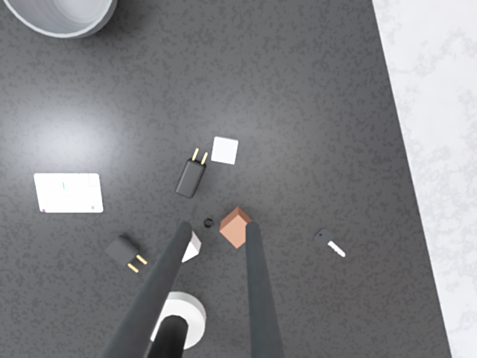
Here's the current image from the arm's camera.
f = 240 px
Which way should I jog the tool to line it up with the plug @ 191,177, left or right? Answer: Left, I think.
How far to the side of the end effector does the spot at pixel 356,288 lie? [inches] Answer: Around 7.5 in right.
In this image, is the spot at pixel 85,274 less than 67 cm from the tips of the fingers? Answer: yes
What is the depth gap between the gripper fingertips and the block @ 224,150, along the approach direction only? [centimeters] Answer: The block @ 224,150 is 18.8 cm ahead.
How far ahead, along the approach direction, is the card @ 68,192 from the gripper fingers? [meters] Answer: 0.211 m or so.
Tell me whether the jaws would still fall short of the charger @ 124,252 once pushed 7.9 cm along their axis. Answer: yes
